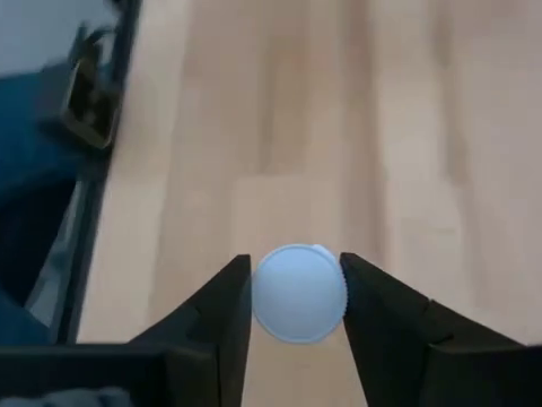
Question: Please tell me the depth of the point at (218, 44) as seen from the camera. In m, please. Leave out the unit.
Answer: 0.273

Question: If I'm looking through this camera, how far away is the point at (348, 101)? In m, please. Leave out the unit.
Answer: 0.241

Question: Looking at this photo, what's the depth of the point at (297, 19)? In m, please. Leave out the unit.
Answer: 0.269

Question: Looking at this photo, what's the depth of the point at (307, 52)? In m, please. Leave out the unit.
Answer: 0.258

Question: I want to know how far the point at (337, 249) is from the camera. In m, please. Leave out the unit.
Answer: 0.212

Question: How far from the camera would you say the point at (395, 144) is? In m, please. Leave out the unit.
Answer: 0.227

